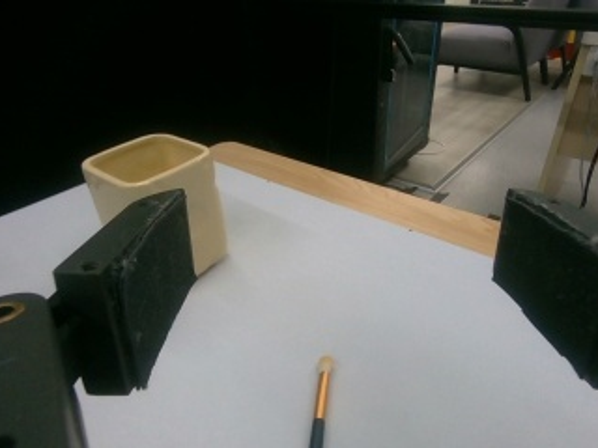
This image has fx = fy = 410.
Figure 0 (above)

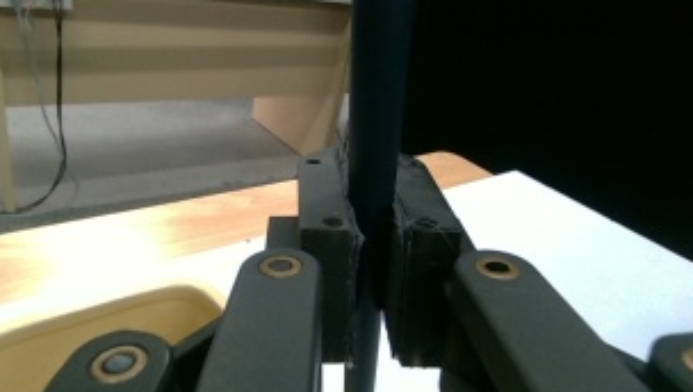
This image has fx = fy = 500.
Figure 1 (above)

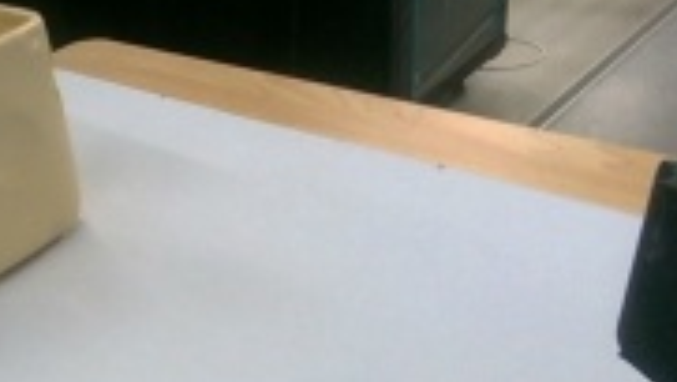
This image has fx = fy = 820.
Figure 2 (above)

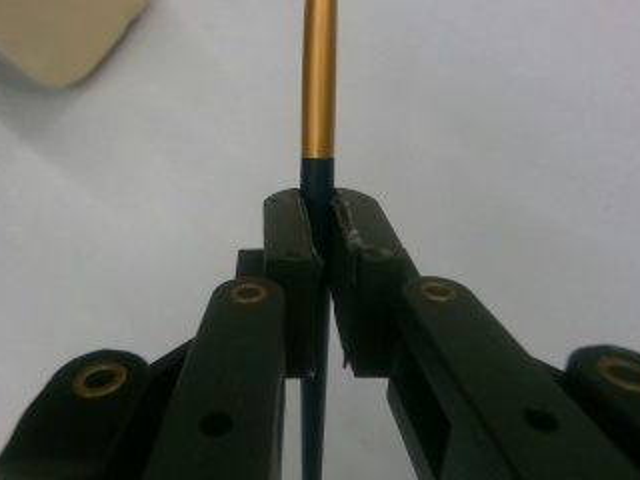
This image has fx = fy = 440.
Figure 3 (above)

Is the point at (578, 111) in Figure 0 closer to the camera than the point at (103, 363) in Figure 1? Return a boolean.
false
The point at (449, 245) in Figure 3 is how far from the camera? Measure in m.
0.2 m
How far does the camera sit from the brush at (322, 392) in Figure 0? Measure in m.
0.3 m
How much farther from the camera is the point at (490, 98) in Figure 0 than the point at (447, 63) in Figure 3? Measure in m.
2.9 m
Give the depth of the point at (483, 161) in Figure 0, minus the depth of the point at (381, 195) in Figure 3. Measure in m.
2.0 m
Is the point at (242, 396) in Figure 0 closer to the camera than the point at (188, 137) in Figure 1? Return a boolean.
true
